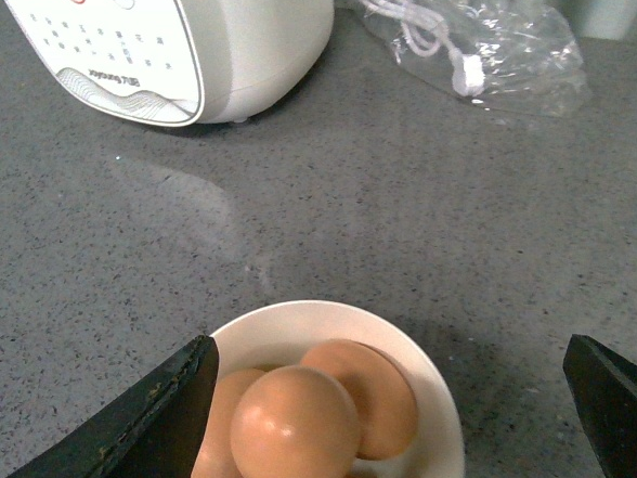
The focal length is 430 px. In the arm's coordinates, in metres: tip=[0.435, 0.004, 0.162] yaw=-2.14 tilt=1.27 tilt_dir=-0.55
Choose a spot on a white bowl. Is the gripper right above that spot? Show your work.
White bowl: at (325, 317)
Spot straight below the gripper: (376, 476)
Gap right in the picture ≈ -0.021 m
Gap up in the picture ≈ 0.057 m
Picture right, in the arm's axes = (cos(yaw), sin(yaw)) = (cos(-2.14), sin(-2.14)) = (-0.539, -0.842)
Picture up, in the arm's axes = (-sin(yaw), cos(yaw)) = (0.842, -0.539)
Move = gap right × picture right + gap up × picture up = -0.021 × (-0.539, -0.842) + 0.057 × (0.842, -0.539) = (0.059, -0.013) m
New position = tip + move = (0.435, 0.004) + (0.059, -0.013) = (0.494, -0.009) m
Length of the move = √(0.059² + (-0.013)²) = 0.060 m
Lined up (within 0.02 m)? 0.060 ≥ 0.02, so no
